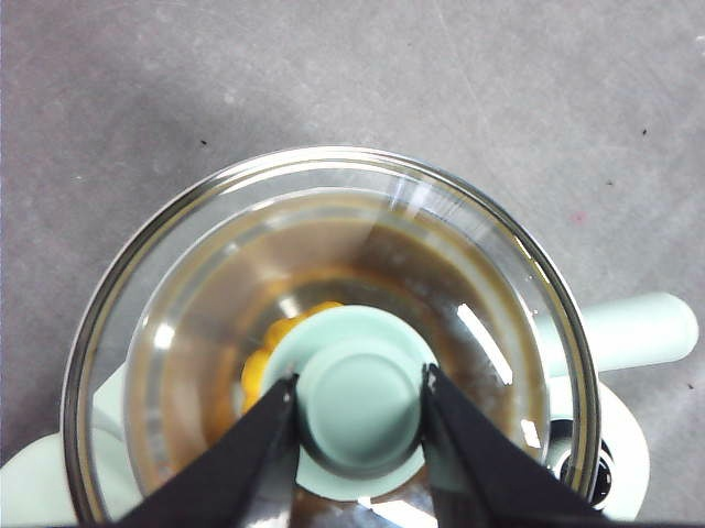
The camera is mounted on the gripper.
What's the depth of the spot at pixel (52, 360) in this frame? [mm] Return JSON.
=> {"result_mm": 316}
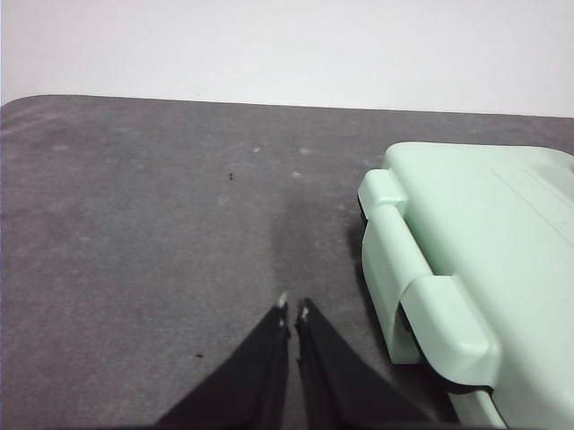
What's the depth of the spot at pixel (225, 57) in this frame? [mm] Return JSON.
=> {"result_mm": 645}
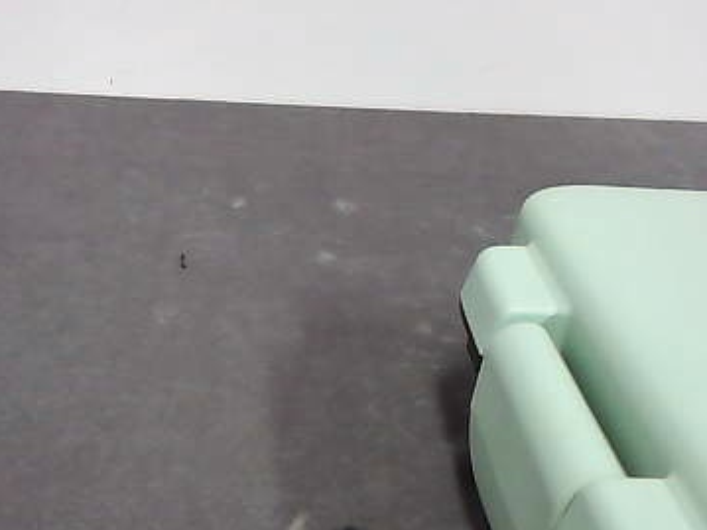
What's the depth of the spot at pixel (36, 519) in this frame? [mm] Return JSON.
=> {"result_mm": 280}
